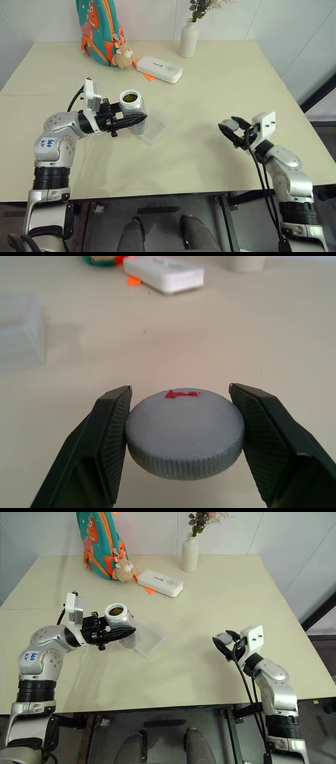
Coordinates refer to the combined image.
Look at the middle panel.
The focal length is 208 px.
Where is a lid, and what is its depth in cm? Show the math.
Pixel: (185, 431)
Edge pixels: (126, 434), (243, 434)
Apparent span = 243 − 126 = 117 px
True span ≈ 4.3 cm
Depth = focal length × true span ÷ apparent span = 208 × 4.3 ÷ 117 = 7.6 cm
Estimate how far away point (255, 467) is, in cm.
7.4
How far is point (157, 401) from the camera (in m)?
0.09
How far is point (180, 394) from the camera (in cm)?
9.5
